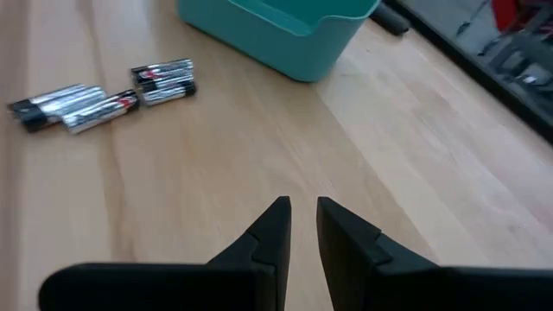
Q1. Checking: how far is the point at (217,133) from my camera right now?
[1] 141 mm
[2] 334 mm
[3] 217 mm
[4] 514 mm
A1. [3] 217 mm

Q2. I want to know how far the point at (247,37) is from the camera.
[1] 1001 mm
[2] 1927 mm
[3] 519 mm
[4] 270 mm
A2. [4] 270 mm

Q3. Guess how far the point at (56,47) is from the lens.
[1] 460 mm
[2] 935 mm
[3] 226 mm
A3. [3] 226 mm

